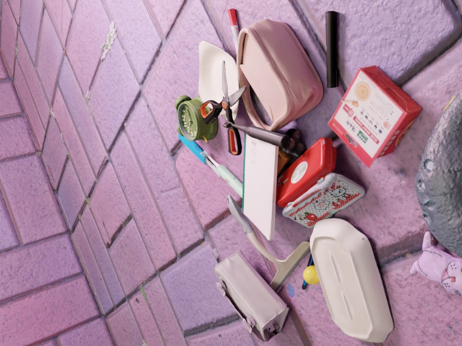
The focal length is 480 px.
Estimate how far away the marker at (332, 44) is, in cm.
84.0
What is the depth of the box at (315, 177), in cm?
94.6
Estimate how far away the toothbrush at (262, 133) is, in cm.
98.7
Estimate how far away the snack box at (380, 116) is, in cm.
79.1
